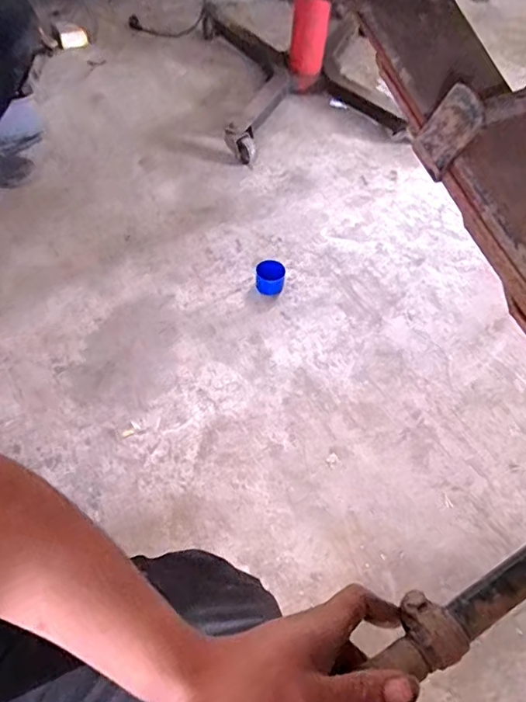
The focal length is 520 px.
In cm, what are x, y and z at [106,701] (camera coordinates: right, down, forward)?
(-13.7, 30.7, 45.3)

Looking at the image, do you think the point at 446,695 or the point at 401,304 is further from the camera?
the point at 401,304

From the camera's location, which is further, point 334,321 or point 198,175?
point 198,175

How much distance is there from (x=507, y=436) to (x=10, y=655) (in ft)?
2.816

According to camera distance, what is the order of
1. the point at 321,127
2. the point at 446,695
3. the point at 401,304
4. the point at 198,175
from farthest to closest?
the point at 321,127
the point at 198,175
the point at 401,304
the point at 446,695

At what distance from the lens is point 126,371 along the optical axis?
3.312 feet

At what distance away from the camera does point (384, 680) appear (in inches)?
10.73

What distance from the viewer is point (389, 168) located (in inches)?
56.90

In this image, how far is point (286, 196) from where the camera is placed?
1379 mm

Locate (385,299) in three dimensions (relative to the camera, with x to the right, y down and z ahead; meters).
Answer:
(0.274, -0.116, 1.160)

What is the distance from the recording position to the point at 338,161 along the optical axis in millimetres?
1466

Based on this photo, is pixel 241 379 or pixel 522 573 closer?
pixel 522 573

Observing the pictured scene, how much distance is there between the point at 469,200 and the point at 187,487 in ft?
2.350

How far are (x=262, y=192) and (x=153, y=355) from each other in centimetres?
58.9

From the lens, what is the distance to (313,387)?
100.3cm

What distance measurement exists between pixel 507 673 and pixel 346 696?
0.628 meters

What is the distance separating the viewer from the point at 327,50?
159.4 cm

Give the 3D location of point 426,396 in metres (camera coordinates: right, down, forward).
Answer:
(0.318, 0.088, 1.007)

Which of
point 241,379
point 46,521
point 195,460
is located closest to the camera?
point 46,521

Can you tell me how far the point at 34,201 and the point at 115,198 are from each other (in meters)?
0.204

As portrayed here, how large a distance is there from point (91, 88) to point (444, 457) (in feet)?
4.674

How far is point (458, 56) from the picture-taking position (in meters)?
0.293

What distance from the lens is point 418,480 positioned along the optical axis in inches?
35.75
